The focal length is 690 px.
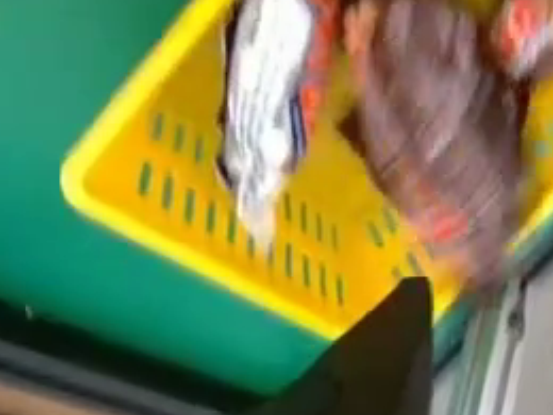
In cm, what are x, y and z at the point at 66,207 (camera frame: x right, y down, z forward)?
(-6.7, 0.0, 24.1)

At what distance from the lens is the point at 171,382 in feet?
0.924

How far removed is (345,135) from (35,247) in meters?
0.110

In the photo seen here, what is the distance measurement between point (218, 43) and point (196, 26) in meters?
0.058

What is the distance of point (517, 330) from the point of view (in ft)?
0.899

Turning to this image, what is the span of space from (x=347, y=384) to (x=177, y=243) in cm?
11.9

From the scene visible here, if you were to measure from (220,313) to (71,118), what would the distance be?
94 millimetres

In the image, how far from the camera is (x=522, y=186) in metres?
0.189

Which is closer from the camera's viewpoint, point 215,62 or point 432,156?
point 432,156

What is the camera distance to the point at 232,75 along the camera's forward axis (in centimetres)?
17.8

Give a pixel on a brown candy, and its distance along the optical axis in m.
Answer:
(434, 98), 0.182 m

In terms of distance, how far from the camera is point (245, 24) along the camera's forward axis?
168 mm

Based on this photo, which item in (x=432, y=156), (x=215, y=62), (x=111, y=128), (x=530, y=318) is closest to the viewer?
(x=111, y=128)

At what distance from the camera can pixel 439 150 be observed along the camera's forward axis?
0.187 metres

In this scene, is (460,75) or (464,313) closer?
(460,75)

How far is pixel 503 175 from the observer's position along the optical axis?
0.609ft

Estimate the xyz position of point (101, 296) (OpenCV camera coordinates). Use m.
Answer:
(-0.061, 0.032, 0.263)

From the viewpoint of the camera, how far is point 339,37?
7.27 inches
